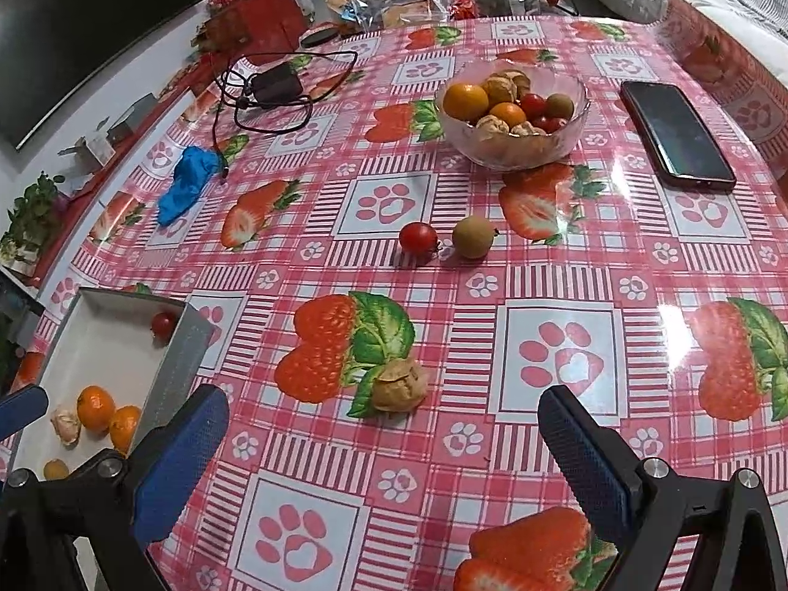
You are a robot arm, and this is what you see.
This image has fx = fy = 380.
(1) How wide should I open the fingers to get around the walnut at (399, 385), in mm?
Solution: 27
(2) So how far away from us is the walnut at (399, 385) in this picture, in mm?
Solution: 177
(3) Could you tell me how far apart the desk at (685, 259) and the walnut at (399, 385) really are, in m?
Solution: 0.201
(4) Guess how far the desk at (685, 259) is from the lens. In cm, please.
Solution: 18.8
